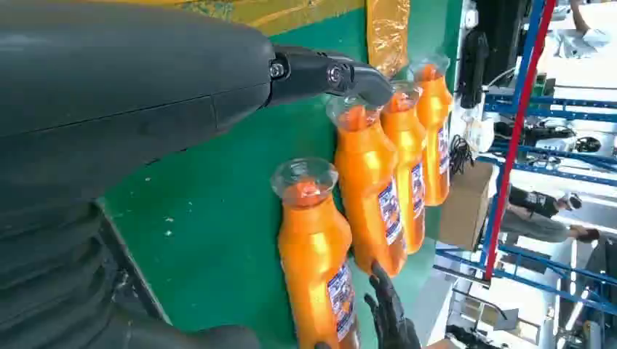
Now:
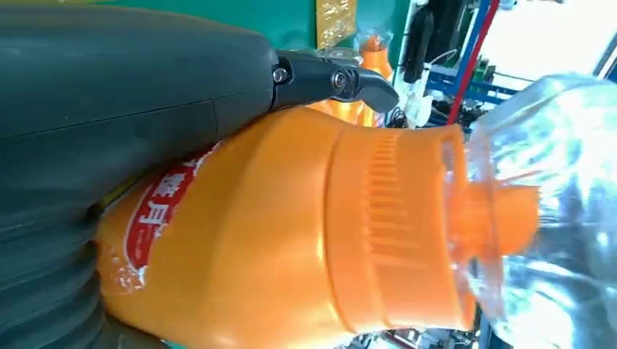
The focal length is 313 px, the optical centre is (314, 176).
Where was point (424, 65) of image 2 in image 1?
[482, 88]
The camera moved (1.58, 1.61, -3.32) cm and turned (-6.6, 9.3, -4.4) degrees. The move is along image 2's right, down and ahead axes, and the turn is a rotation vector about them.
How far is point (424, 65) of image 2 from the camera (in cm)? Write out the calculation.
Same point in image 1: (482, 88)
Lens distortion: small
Without the rotation = (482, 88) rotated by (6.6, -9.3, 4.4) degrees = (433, 67)
Shift in x = 433 - 424 = 9 px, too small to triangulate
Estimated depth ~ 84.5 cm
